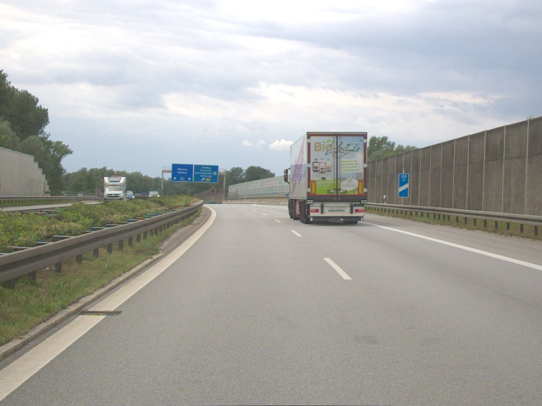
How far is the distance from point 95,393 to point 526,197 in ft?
129

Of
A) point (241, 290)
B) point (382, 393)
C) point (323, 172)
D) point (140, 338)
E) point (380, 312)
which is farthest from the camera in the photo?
point (323, 172)

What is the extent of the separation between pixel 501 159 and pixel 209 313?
3868cm

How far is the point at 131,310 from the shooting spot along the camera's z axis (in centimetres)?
1454

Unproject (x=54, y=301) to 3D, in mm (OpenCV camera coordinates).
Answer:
(-2560, 1160, 13745)

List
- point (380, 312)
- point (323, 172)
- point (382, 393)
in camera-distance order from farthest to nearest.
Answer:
point (323, 172) → point (380, 312) → point (382, 393)

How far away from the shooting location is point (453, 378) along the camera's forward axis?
367 inches

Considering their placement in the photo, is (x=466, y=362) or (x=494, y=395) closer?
(x=494, y=395)

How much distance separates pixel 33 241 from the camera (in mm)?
16220

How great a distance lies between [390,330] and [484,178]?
1705 inches

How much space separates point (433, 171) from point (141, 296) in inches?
2227

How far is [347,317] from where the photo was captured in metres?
13.8

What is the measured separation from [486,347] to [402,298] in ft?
16.9

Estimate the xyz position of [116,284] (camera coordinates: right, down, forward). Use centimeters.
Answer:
(-228, 119, 1718)

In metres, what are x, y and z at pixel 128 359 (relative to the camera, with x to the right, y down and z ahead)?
(-1.28, 1.39, 10.43)

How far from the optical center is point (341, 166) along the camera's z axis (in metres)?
48.7

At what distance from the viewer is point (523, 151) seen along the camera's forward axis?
4694 centimetres

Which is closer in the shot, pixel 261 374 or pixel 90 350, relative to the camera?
pixel 261 374

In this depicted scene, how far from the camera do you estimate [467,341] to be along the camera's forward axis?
38.2ft

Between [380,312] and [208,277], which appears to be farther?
[208,277]

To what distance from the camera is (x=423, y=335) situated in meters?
12.2

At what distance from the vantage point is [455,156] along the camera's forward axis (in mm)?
63497

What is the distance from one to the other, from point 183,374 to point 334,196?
39.0 meters
